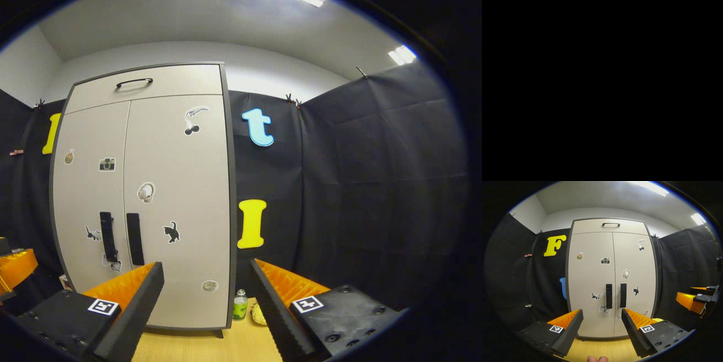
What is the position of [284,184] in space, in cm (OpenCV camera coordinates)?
(28.6, 2.6, 115.6)

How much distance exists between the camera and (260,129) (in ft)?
3.70

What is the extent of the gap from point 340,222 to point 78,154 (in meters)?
1.10

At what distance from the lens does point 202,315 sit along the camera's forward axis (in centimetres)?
37.0

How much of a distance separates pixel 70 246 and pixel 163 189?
0.38m

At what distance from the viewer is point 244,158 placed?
1.09 meters

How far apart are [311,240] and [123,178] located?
0.98m

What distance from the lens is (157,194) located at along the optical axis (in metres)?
0.37

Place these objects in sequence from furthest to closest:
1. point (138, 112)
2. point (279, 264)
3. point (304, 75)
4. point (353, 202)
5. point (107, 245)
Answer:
point (304, 75) > point (279, 264) > point (353, 202) > point (138, 112) > point (107, 245)

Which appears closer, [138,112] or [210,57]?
[138,112]

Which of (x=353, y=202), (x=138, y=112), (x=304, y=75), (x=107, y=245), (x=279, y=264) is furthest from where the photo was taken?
(x=304, y=75)

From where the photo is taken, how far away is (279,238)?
44.88 inches

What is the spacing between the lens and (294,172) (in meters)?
1.11

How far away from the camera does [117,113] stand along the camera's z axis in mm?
365

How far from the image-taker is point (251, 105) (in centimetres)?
115.6

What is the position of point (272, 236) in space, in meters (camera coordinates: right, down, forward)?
(0.225, 0.413, 1.123)

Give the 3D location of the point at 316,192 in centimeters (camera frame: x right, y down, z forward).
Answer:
(43.2, 6.9, 93.7)

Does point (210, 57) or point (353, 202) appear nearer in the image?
point (353, 202)

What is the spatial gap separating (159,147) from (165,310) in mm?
520

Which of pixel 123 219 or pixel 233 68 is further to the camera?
pixel 233 68

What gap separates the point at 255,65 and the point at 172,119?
4.523ft

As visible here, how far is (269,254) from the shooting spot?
1.11 m

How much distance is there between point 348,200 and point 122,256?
92.4 centimetres
